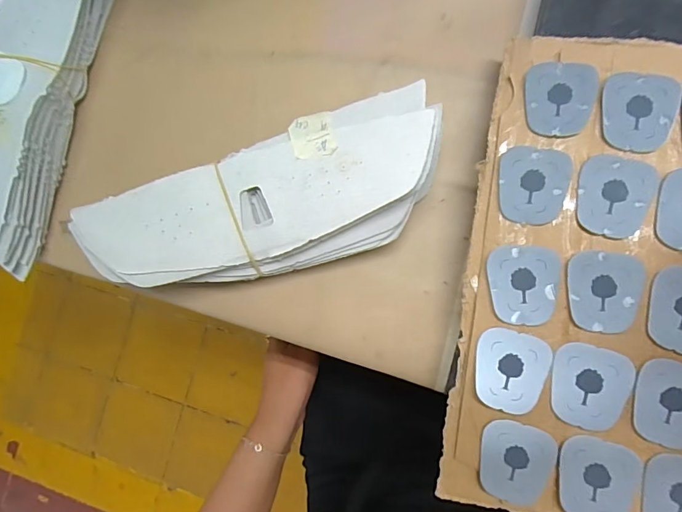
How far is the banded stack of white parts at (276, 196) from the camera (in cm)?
25.0
